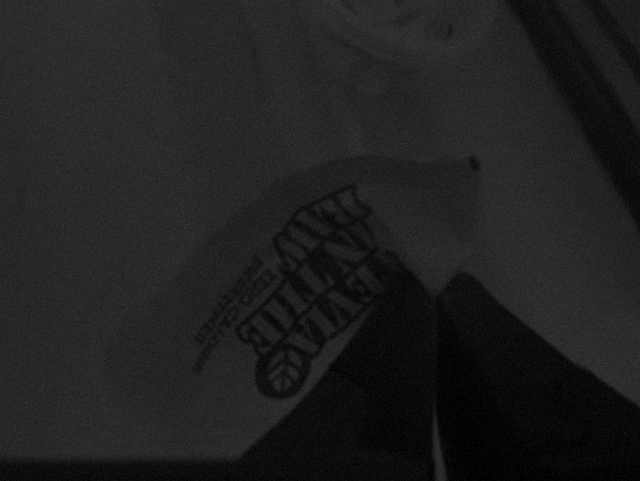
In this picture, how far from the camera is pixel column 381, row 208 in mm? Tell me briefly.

Somewhere near 109 mm.

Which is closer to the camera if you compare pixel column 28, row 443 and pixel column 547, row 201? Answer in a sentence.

Pixel column 28, row 443 is in front.

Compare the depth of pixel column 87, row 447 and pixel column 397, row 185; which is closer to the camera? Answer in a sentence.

Pixel column 397, row 185 is nearer the lens.

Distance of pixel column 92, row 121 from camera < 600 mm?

Yes

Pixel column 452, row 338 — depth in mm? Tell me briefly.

About 88 mm from the camera.

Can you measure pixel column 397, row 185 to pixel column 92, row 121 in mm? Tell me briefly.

Around 266 mm, point to point.

